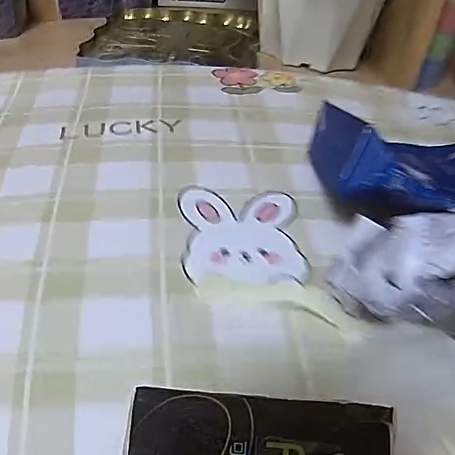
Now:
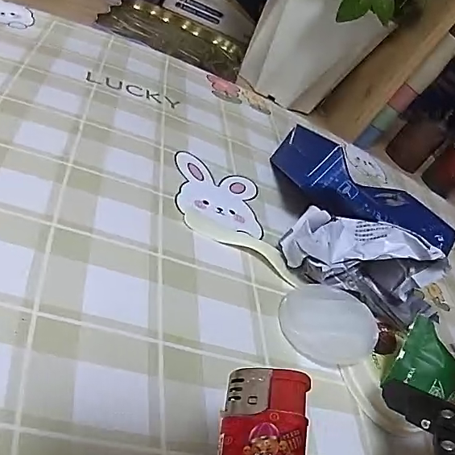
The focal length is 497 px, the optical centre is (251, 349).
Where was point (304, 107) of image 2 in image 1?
[347, 63]
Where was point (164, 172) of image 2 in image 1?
[166, 230]
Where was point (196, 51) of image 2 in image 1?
[207, 42]
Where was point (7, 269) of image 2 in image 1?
out of view
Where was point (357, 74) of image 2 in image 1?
[392, 7]
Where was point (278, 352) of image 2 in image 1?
hidden
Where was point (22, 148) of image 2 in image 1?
out of view
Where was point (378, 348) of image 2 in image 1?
out of view
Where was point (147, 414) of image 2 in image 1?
out of view
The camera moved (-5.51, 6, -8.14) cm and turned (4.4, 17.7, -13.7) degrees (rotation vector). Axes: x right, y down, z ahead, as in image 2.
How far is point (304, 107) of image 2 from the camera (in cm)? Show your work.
Same point in image 1: (347, 63)
Lens distortion: too large to triangulate
Depth by eye: about 64.7 cm
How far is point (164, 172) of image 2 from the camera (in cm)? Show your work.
Same point in image 1: (166, 230)
Lens distortion: too large to triangulate
Depth by eye: about 34.2 cm
